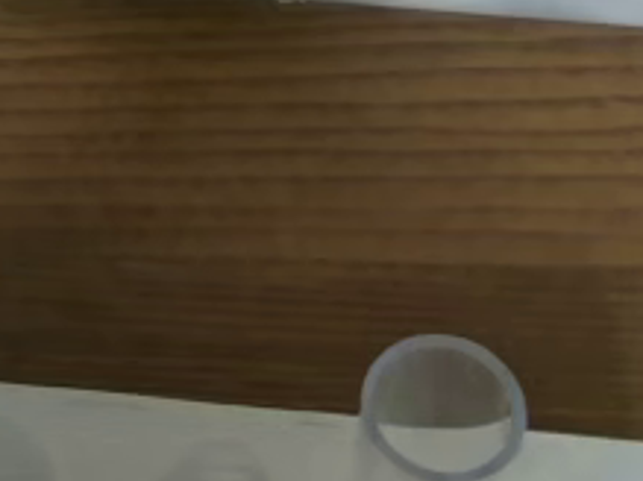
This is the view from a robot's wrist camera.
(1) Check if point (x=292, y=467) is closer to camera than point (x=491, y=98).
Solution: Yes
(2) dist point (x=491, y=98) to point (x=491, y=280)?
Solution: Roughly 5.5cm
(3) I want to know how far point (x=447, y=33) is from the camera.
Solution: Roughly 27.7cm
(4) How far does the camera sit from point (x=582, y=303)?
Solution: Roughly 25.0cm
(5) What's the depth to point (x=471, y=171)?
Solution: Roughly 26.1cm
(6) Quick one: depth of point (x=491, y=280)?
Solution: Roughly 24.8cm
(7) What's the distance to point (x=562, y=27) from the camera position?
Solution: Roughly 28.4cm
